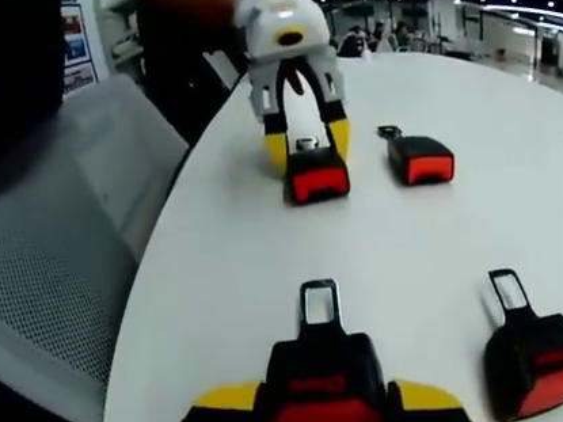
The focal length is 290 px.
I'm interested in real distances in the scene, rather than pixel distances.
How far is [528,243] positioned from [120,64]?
8.820 ft

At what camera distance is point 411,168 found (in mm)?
222

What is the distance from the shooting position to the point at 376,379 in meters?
0.094

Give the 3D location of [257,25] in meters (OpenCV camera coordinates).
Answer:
(-0.027, -0.164, 0.212)

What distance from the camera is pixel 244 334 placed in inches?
5.95

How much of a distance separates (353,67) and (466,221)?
974mm

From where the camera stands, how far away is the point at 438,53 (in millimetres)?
4438

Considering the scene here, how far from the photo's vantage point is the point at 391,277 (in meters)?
0.160

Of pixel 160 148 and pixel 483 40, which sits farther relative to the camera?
pixel 483 40

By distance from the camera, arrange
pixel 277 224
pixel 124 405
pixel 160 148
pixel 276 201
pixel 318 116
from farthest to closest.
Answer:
pixel 318 116 → pixel 160 148 → pixel 276 201 → pixel 277 224 → pixel 124 405

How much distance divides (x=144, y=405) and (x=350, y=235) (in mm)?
178

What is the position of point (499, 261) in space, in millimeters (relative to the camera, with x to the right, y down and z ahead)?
(143, 28, 146)

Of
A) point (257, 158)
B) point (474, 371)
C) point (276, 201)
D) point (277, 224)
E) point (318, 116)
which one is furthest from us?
point (318, 116)

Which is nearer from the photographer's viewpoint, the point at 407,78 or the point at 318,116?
the point at 318,116

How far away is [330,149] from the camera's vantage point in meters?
0.269

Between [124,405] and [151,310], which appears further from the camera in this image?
[151,310]

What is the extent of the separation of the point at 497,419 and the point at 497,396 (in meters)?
0.012

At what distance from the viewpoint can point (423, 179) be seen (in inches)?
8.85

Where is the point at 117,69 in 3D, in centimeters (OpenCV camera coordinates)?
(-140.1, -123.7, 191.2)

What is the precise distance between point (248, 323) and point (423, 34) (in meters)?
6.385

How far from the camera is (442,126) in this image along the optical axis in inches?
13.63

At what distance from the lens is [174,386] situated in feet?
0.431

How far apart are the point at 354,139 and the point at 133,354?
32.7 centimetres
